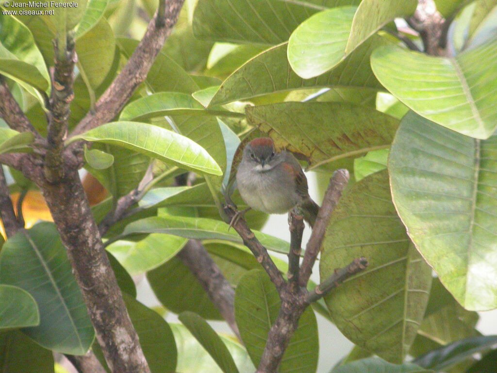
Which is the more faraway one, the tree branch at (59, 108) or the leaf with brown spots at (325, 128)?
(A) the tree branch
(B) the leaf with brown spots
B
The length of the large oval leaf at (382, 273) is what?
(A) 0.15 m
(B) 0.10 m
A
What's the minimum gripper opening that fits around the large oval leaf at (382, 273)?
(A) 0.03 m
(B) 0.05 m
(C) 0.15 m
(D) 0.09 m
D
What's the leaf with brown spots at (325, 128)'s width?
(A) 0.05 m
(B) 0.09 m
A
What is the direct line distance between the tree branch at (59, 108) and the large oval leaf at (382, 273)?
(A) 0.65 m
(B) 0.30 m
B
